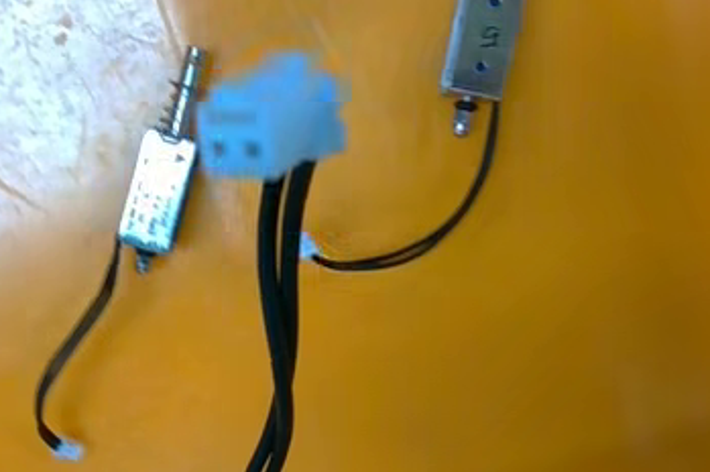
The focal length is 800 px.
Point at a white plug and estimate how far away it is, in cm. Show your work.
Pixel: (273, 114)
Edges: (199, 152), (340, 88)
Size in the image = √((340 − 199)² + (152 − 88)²) = 155 px
True size ≈ 4.2 cm
Depth = focal length × true size ÷ size in the image = 800 × 4.2 ÷ 155 = 21.7 cm
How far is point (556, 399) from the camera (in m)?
0.234
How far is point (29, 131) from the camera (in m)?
0.212
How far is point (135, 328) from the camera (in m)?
0.227
